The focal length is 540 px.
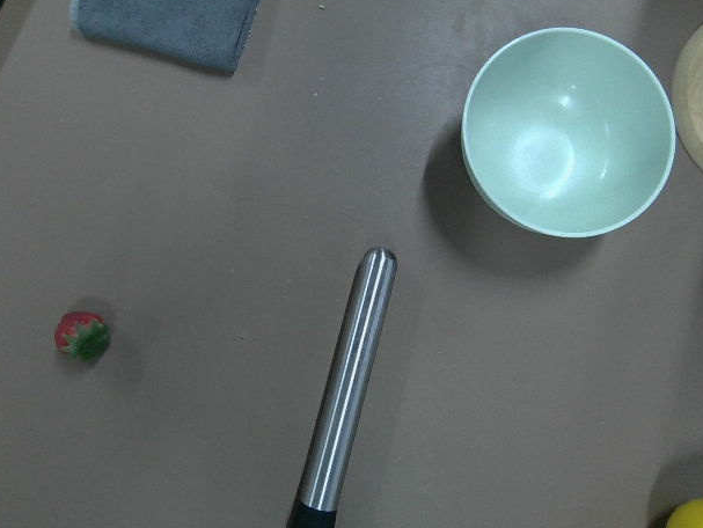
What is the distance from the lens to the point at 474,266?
37.8 cm

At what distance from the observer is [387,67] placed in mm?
390

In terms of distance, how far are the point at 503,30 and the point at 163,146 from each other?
0.262 m

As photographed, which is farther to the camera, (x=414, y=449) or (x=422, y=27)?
(x=422, y=27)

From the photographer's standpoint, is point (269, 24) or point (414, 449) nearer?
point (414, 449)

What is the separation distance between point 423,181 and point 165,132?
0.615 ft

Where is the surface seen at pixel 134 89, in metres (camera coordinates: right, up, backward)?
(-0.156, 0.125, -0.382)

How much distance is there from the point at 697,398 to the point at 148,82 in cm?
44.7

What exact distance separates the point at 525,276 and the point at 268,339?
0.608ft

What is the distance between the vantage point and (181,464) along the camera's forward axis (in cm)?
35.9

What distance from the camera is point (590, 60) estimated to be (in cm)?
35.1

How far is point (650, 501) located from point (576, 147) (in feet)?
0.815

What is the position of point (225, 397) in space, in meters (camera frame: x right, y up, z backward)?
(-0.086, -0.091, -0.364)

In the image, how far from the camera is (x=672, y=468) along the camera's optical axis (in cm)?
36.9

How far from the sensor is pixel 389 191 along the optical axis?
0.381 meters

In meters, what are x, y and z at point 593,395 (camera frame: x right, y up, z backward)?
(0.167, -0.091, -0.372)

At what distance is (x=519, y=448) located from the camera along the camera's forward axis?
367 millimetres

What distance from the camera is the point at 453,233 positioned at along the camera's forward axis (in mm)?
380

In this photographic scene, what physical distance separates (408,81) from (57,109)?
253 mm

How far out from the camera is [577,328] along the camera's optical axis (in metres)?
0.376
